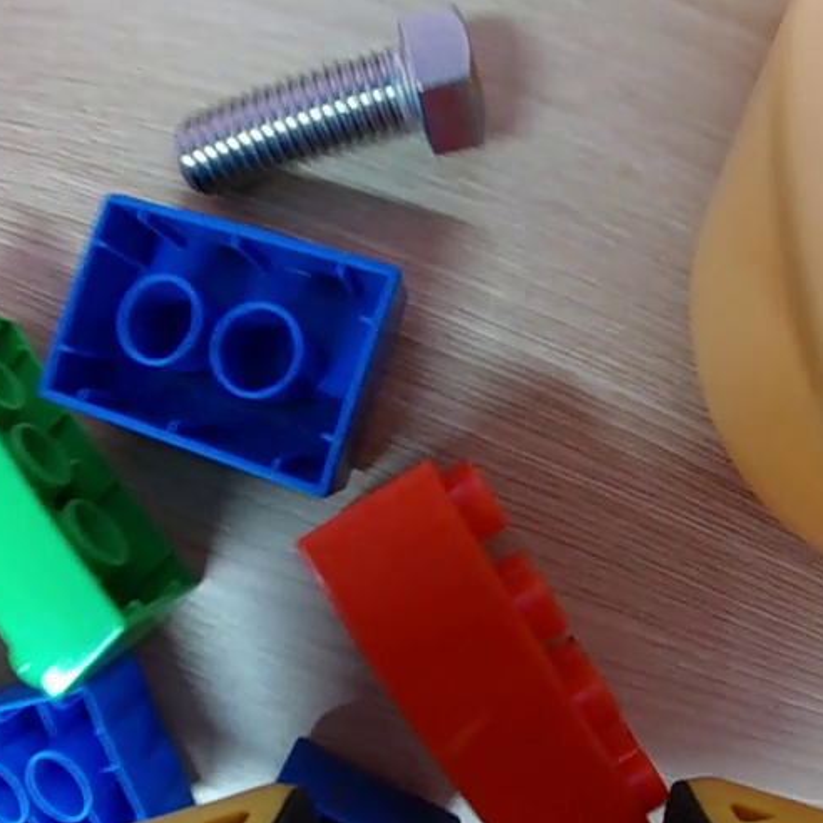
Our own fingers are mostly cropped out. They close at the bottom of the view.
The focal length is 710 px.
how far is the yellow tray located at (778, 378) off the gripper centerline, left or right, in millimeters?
Right: 28 mm.
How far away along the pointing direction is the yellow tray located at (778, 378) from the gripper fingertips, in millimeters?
Around 6 mm.
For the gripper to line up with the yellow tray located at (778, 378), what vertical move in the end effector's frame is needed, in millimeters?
Up: 62 mm.
